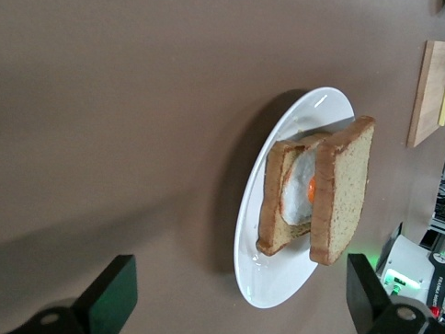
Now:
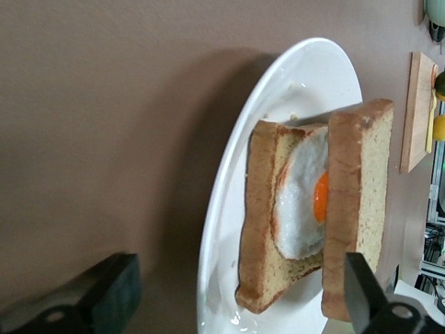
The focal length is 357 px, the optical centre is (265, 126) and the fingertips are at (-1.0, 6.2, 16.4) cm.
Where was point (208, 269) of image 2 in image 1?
[241, 229]
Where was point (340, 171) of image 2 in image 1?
[322, 178]
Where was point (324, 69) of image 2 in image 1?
[323, 103]
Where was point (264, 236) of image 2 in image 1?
[274, 211]
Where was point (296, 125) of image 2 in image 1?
[300, 139]
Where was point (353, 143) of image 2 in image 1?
[329, 164]
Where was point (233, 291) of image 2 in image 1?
[254, 242]
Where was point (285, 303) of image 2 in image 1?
[288, 250]
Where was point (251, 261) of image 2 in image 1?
[266, 226]
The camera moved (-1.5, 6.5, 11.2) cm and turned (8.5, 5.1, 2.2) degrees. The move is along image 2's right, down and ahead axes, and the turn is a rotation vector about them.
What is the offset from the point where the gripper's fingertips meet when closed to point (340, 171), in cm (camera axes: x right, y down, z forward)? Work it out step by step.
Same point in image 1: (322, 178)
Lens distortion: small
Corrected for the turn = (322, 178) rotated by (-8.5, -5.1, -2.2) degrees = (294, 231)
Disparity in y = 231 - 171 = 60 px
Pixels from centre = 231 - 126 = 105 px
Depth = (focal length * move down - pixels from centre * move ahead) / disparity = (357 * 6.5 - 105 * 11.2) / 60 = (2320.5 - 1176) / 60 = 1144.5 / 60 = 19.1 cm
Right of the camera = (x - centre x) * depth / focal length = (340 - 265) * 19.1 / 357 = 4.0 cm
Down from the camera = (y - centre y) * depth / focal length = (171 - 126) * 19.1 / 357 = 2.4 cm
From the fingertips = (right, down, depth) - fingertips = (4.0, 2.4, 19.1) - (-1.0, 6.2, 16.4) = (5.0, -3.8, 2.7) cm
Between the fingers? no
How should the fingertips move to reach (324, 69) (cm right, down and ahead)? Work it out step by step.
Same point in image 1: (323, 103)
Lens distortion: small
Corrected for the turn = (323, 103) rotated by (-8.5, -5.1, -2.2) degrees = (291, 154)
Disparity in y = 154 - 69 = 85 px
Pixels from centre = 154 - 126 = 28 px
Depth = (focal length * move down - pixels from centre * move ahead) / disparity = (357 * 6.5 - 28 * 11.2) / 85 = (2320.5 - 313.6) / 85 = 2006.9 / 85 = 23.6 cm
Right of the camera = (x - centre x) * depth / focal length = (324 - 265) * 23.6 / 357 = 3.9 cm
Down from the camera = (y - centre y) * depth / focal length = (69 - 126) * 23.6 / 357 = -3.8 cm
From the fingertips = (right, down, depth) - fingertips = (3.9, -3.8, 23.6) - (-1.0, 6.2, 16.4) = (4.9, -10.0, 7.2) cm
Between the fingers? no
